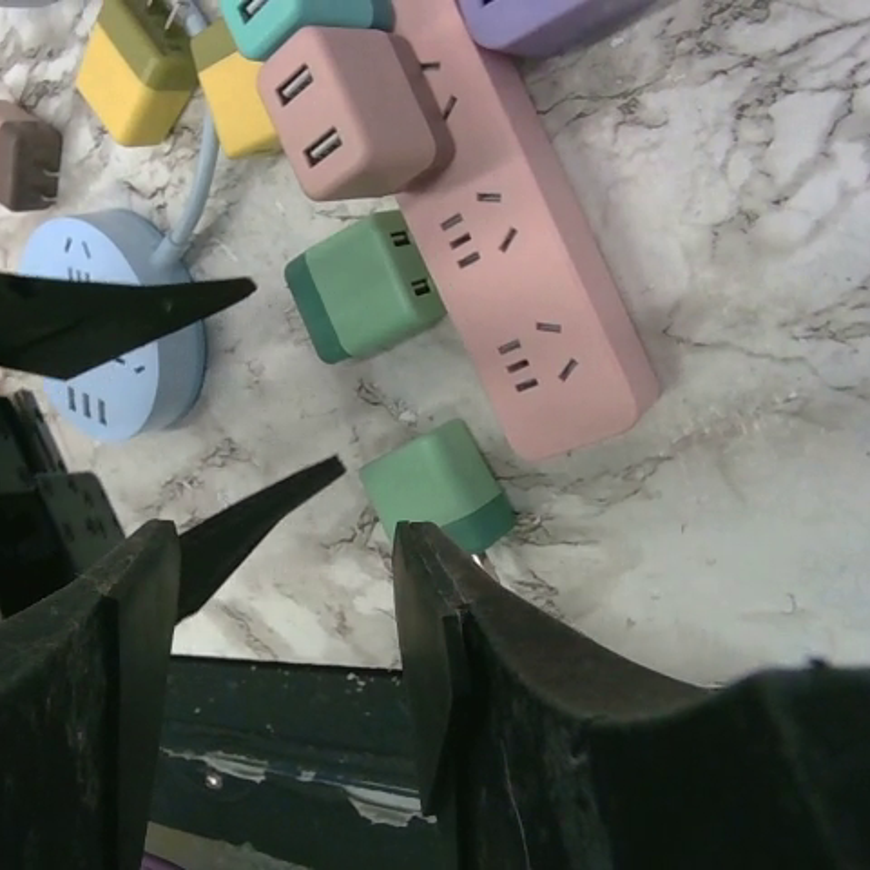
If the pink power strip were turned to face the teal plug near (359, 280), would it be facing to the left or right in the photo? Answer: left
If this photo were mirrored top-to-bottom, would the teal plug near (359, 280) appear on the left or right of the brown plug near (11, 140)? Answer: right
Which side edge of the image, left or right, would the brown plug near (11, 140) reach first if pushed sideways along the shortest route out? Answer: left
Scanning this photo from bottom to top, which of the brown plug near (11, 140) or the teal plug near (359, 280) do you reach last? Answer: the brown plug
